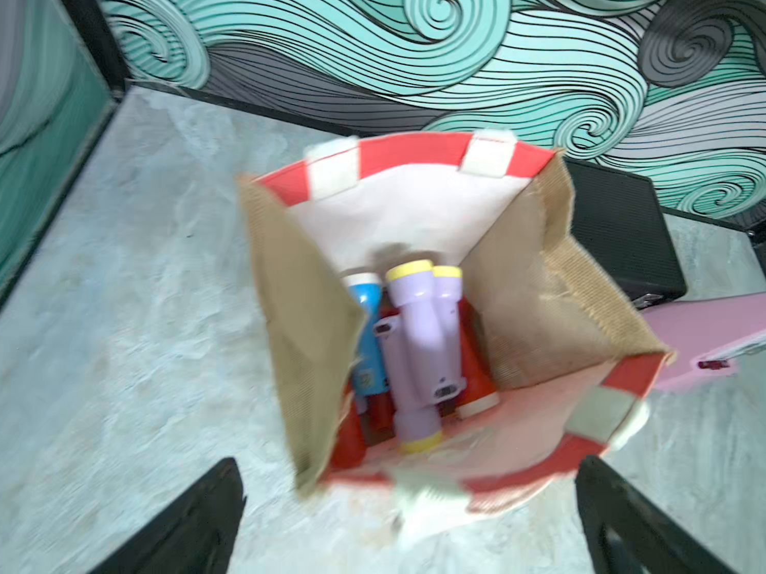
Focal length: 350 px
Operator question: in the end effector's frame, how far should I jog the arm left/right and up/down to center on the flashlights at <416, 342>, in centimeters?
0.9 to the right; 11.8 down
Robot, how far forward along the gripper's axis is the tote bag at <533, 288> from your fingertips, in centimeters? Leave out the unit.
18.5
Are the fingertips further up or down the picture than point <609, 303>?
down
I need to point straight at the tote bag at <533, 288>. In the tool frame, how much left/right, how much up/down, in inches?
4.1 to the right; 2.0 down
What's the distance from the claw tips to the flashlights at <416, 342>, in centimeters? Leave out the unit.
23.6
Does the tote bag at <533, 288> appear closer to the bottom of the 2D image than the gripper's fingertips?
no
